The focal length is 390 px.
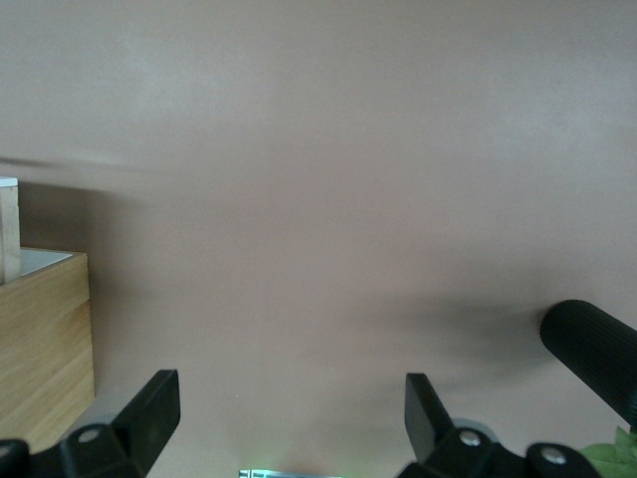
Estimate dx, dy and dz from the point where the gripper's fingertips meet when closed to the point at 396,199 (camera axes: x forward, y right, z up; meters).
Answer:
(0.396, 0.121, 0.119)

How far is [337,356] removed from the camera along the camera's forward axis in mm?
620

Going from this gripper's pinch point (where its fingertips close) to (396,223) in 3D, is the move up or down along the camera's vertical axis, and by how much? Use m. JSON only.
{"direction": "up", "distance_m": 0.085}

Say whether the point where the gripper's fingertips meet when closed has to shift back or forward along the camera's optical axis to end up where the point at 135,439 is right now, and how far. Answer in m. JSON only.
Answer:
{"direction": "back", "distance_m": 0.048}

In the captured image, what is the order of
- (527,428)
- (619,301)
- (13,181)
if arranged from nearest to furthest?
(13,181)
(619,301)
(527,428)

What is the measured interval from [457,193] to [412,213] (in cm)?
7.0

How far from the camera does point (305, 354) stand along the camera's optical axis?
62.0cm

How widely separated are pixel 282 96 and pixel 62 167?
13.26 inches

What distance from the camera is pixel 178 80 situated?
52.5 cm

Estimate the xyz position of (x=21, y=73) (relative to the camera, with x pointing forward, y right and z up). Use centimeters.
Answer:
(52.6, -41.2, 23.0)

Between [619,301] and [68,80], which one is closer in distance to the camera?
[68,80]

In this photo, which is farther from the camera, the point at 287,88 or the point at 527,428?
the point at 527,428

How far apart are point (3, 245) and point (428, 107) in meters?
0.56

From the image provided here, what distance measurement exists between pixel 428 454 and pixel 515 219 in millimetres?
526

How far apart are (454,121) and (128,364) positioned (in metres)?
0.63

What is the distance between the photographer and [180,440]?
662mm

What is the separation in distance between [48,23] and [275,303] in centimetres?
49.4

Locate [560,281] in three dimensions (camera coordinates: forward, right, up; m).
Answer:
(0.586, 0.368, -0.063)

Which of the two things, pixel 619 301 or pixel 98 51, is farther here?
pixel 619 301

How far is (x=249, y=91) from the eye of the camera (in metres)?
0.53

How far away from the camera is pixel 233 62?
51.9cm

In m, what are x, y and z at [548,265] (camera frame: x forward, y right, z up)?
(0.580, 0.346, -0.038)

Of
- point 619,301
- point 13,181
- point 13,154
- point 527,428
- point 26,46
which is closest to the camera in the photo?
point 13,181

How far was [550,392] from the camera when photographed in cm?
63.1

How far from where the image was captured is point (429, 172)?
0.55m

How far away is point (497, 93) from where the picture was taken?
524 millimetres

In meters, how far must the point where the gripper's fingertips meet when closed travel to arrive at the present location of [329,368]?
0.49
